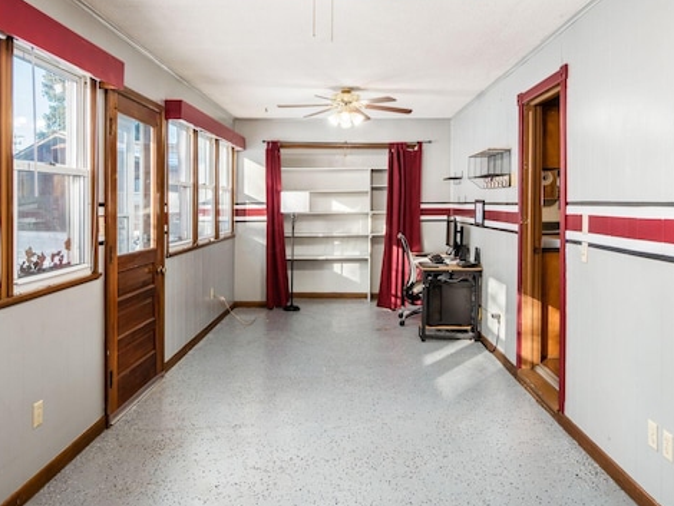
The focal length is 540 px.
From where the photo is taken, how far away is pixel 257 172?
7146mm

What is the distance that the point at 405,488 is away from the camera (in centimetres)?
263

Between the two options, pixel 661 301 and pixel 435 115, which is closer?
pixel 661 301

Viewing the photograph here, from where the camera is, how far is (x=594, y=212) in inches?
118

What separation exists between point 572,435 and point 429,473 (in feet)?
3.35

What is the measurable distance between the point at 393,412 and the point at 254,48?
2.68m

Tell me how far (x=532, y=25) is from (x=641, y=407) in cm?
227

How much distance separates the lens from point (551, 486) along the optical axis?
8.83 ft

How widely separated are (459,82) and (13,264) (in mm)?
4009

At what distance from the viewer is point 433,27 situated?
3.42 meters

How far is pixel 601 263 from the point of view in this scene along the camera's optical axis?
9.72 feet

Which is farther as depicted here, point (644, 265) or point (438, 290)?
point (438, 290)

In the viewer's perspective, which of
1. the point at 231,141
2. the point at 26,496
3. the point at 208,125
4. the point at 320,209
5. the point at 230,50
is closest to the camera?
the point at 26,496

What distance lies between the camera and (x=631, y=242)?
2.64m

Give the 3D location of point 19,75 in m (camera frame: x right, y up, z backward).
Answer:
(-1.47, 0.82, -2.40)

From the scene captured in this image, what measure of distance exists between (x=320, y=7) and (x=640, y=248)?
2049 millimetres

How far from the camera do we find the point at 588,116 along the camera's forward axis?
308cm

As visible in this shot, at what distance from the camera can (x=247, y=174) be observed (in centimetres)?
714

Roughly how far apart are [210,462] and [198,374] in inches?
59.8

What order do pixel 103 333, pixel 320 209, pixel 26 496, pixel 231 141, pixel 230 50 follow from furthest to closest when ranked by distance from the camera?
pixel 320 209 → pixel 231 141 → pixel 230 50 → pixel 103 333 → pixel 26 496

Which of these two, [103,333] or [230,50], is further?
[230,50]

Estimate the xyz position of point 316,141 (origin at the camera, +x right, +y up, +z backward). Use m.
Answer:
(-0.29, 1.49, -7.16)

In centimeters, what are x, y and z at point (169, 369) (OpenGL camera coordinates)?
(-137, -94, -436)
